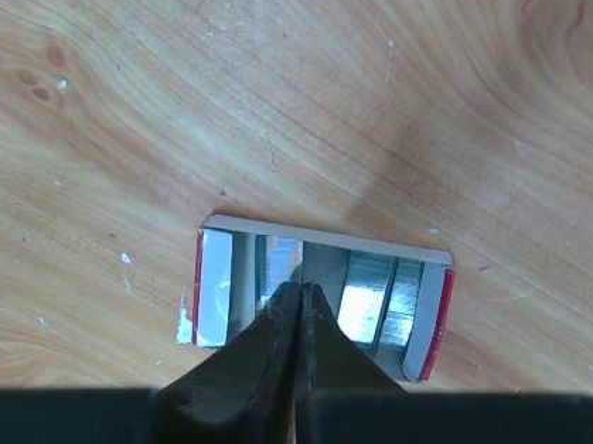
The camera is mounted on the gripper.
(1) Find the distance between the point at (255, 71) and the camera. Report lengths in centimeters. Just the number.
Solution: 13.8
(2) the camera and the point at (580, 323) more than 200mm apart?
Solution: No.
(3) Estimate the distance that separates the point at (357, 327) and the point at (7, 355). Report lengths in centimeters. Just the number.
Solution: 11.8
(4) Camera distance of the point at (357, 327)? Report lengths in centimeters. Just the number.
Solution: 15.8
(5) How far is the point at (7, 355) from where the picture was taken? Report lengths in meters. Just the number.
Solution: 0.187
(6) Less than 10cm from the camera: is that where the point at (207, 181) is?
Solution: No.
